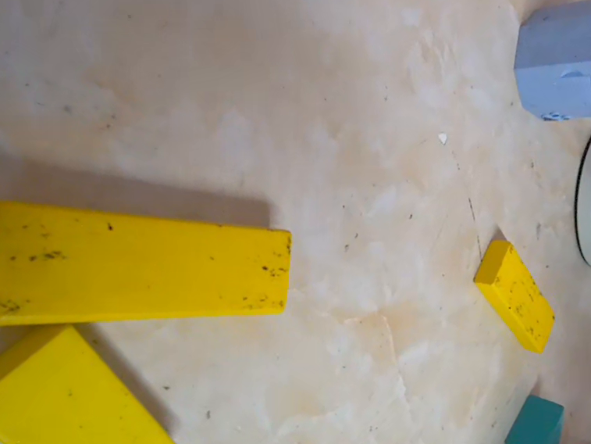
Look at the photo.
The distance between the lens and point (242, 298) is 191 mm.
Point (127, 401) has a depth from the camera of 171 mm.
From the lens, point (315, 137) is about 225 mm away.
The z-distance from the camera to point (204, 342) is 202 mm.
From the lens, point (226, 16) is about 198 mm away.
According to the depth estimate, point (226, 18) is 199 mm from the camera.
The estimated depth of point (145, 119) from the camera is 185 mm.
